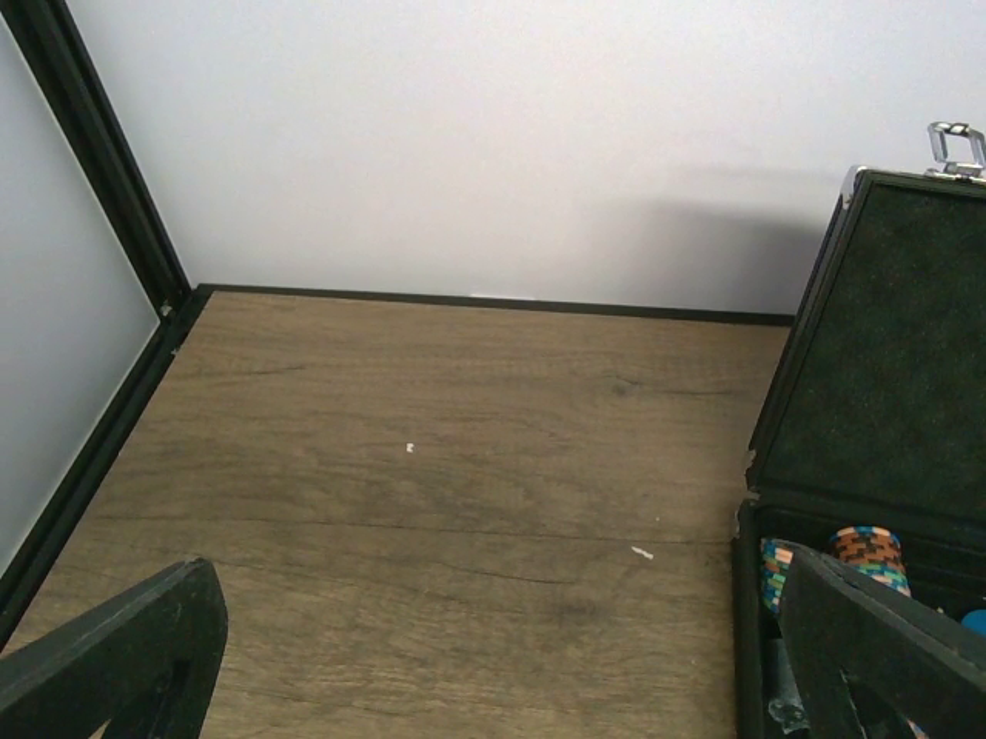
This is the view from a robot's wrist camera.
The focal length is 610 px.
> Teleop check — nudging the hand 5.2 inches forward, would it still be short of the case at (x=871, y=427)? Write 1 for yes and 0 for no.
1
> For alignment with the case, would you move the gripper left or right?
right
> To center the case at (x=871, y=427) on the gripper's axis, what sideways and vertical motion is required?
right: 8.9 inches, down: 4.4 inches
